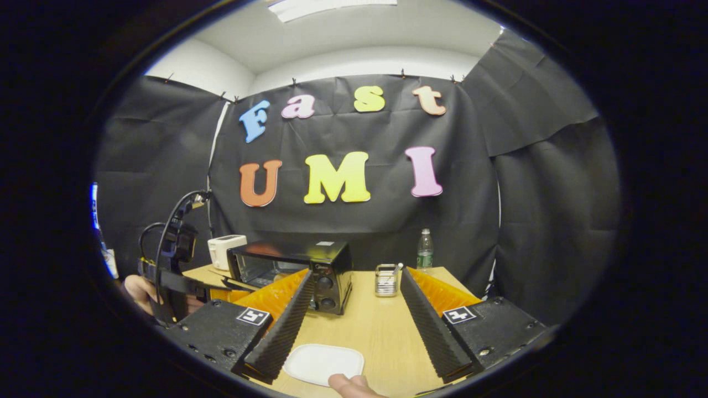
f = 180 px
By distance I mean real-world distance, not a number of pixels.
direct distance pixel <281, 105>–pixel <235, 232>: 1.100 meters
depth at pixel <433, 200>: 0.833 meters
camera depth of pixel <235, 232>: 0.965 meters
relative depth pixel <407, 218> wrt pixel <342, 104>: -0.165 meters
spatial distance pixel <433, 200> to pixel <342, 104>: 0.889 meters
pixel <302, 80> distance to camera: 1.124 meters
